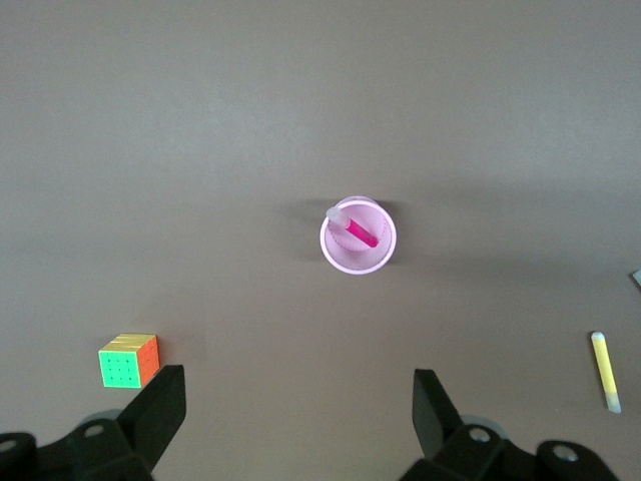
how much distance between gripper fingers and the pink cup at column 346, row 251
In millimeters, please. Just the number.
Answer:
396
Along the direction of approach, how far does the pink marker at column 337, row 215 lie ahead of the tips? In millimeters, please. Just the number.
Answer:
290
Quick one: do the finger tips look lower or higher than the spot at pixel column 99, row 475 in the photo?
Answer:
higher
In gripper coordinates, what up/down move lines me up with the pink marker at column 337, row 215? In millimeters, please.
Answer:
up by 70
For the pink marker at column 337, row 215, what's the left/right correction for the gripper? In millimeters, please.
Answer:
right by 26
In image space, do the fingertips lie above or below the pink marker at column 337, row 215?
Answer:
below
